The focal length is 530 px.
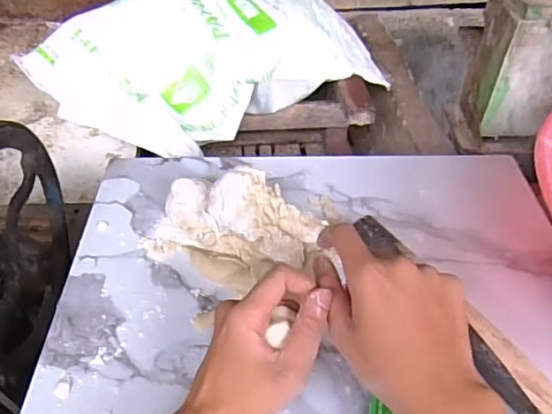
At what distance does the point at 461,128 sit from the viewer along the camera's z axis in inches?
40.76

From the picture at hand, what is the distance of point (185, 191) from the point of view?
548 mm

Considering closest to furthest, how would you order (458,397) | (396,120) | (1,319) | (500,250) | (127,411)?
1. (458,397)
2. (127,411)
3. (1,319)
4. (500,250)
5. (396,120)

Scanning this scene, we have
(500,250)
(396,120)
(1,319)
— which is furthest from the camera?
(396,120)

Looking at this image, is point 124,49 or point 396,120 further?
point 396,120

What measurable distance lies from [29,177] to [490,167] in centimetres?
51.9

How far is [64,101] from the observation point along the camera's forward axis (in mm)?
1051

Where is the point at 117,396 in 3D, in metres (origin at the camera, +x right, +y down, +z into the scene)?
(-0.128, 0.153, 0.406)

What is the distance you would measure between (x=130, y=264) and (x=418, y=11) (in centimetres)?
139.7

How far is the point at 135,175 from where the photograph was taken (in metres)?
0.63

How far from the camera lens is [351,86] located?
1085 millimetres

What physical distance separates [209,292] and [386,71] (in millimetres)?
946

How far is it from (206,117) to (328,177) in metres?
0.49

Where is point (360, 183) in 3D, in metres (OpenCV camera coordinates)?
(0.096, -0.026, 0.628)

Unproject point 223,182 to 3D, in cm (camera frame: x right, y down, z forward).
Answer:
(-5.0, -2.2, 50.2)

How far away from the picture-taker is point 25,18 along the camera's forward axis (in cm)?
146.6

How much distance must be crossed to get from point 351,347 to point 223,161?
1.197 feet

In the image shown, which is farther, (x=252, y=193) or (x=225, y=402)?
(x=252, y=193)

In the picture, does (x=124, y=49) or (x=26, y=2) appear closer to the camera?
(x=124, y=49)

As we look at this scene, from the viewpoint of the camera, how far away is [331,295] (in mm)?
362

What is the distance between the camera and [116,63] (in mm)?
1051

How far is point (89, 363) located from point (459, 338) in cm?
29.4

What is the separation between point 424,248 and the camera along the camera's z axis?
0.55 meters
